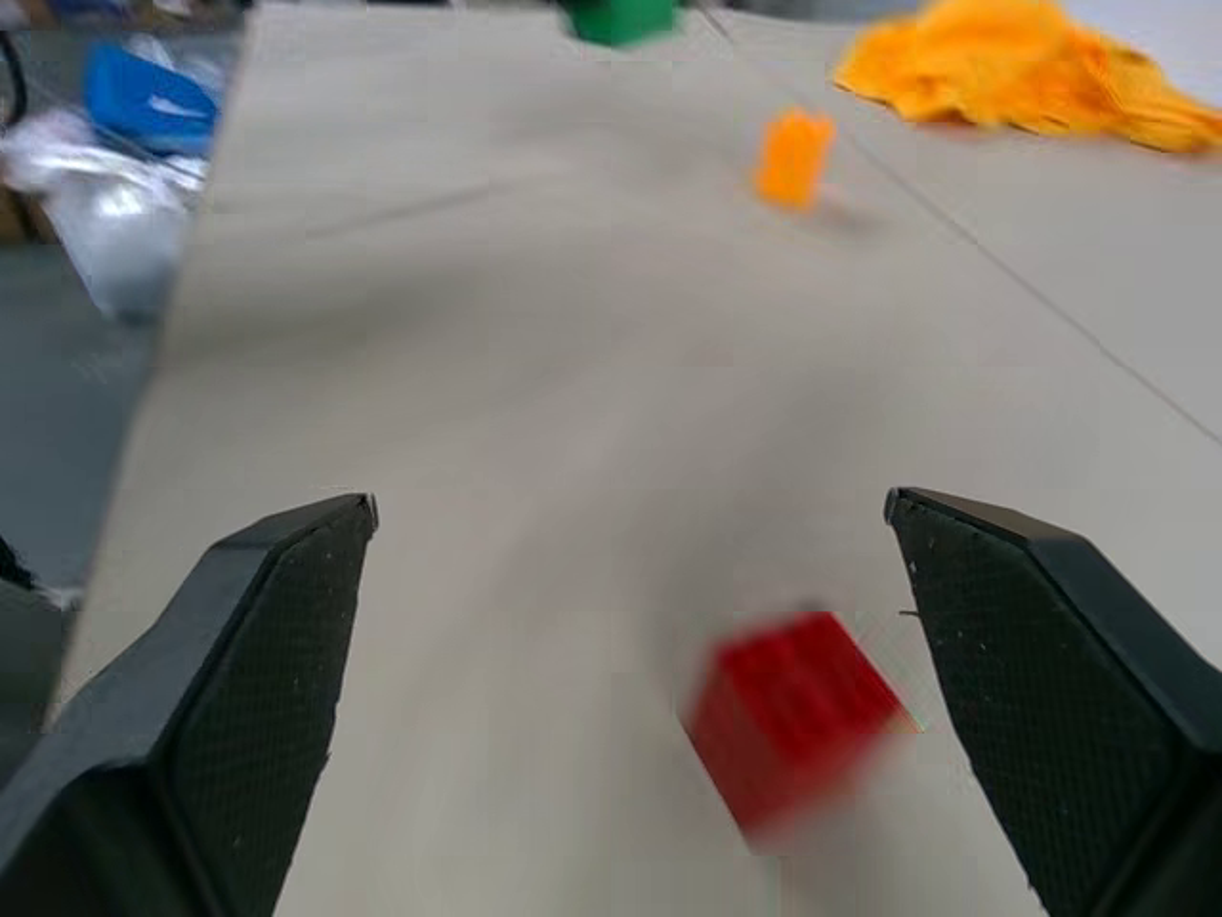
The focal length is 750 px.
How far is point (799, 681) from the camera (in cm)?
16.0
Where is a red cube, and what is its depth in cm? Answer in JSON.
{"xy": [791, 721], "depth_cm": 15.4}
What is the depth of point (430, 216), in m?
0.37
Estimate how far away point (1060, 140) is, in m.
0.56
